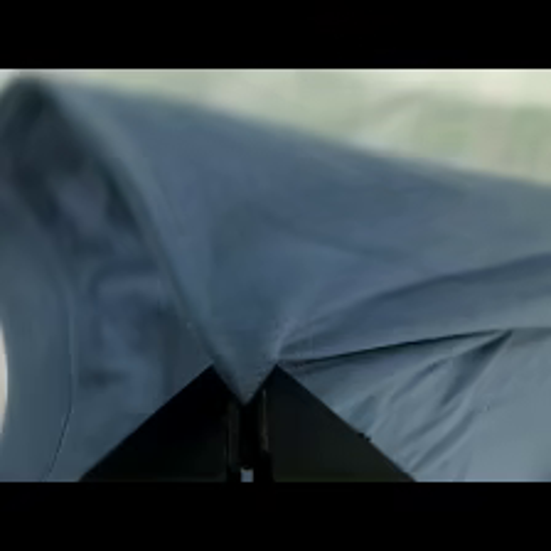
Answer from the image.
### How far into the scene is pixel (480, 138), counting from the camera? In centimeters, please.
31.9 centimeters

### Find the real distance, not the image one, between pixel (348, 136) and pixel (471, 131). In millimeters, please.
87 millimeters

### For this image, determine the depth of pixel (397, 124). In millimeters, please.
280 millimeters

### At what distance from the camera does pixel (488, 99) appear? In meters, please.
0.311 meters

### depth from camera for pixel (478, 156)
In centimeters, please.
32.3 centimeters

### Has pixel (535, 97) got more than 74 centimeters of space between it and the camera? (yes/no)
No

